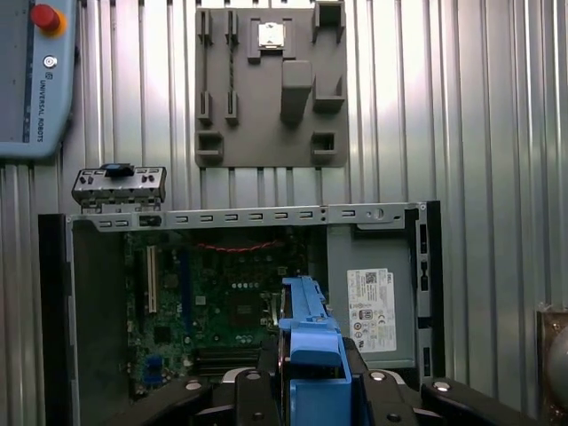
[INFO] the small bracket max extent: 9.3 centimeters
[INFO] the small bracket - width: 4.2 centimeters
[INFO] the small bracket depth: 35.0 centimeters
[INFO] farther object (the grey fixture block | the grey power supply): the grey fixture block
